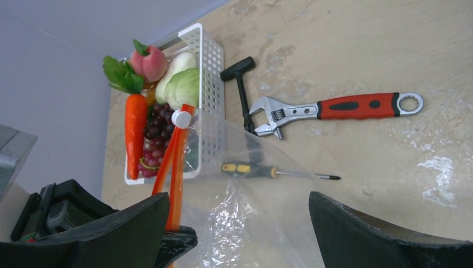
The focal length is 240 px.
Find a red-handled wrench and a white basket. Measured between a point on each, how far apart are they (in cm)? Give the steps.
Red-handled wrench: at (378, 105), depth: about 32.9 cm
White basket: at (202, 47), depth: about 45.2 cm
Difference across the image: about 28.8 cm
Depth difference = 45.2 - 32.9 = 12.3 cm
Total distance = sqrt(difference across the image^2 + depth difference^2) = sqrt(28.8^2 + 12.3^2) = 31.3 cm
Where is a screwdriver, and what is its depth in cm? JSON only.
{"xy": [244, 168], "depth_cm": 42.8}
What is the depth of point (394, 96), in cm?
32.1
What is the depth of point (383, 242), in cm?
6.9
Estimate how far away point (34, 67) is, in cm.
61.8
